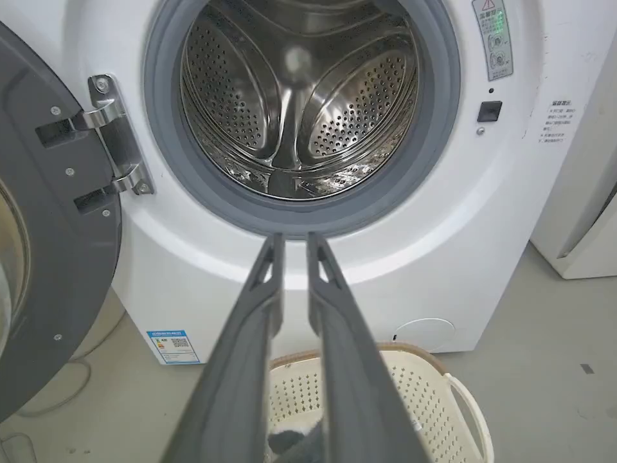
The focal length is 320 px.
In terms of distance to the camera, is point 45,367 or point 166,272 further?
point 166,272

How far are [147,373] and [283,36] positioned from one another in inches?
28.76

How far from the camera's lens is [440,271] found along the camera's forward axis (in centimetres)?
46.5

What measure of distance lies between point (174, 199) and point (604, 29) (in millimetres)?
492

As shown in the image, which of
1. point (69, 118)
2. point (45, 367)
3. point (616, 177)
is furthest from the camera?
point (616, 177)

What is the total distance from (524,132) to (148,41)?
40.2 centimetres

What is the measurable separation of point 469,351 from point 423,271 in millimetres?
266

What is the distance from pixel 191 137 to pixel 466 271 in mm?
437

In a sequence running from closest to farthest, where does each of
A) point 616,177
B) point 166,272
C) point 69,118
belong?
point 69,118
point 166,272
point 616,177

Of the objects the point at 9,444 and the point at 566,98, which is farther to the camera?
the point at 9,444

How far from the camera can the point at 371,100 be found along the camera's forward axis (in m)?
0.686

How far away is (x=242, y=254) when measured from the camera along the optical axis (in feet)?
1.519

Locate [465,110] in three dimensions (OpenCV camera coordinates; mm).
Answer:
(173, -133, 344)

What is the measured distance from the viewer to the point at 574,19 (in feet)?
0.892

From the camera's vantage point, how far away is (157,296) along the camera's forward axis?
19.14 inches

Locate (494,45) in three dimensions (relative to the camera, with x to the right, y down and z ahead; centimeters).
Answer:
(18.4, -18.4, 30.2)

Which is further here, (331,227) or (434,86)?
(331,227)

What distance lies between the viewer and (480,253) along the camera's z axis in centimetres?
44.5

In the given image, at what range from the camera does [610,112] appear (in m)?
0.575

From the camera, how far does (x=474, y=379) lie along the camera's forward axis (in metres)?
0.593

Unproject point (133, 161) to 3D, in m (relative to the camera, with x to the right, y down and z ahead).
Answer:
(-0.207, -0.082, 0.363)

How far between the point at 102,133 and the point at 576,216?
35.32 inches

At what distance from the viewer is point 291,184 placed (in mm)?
540
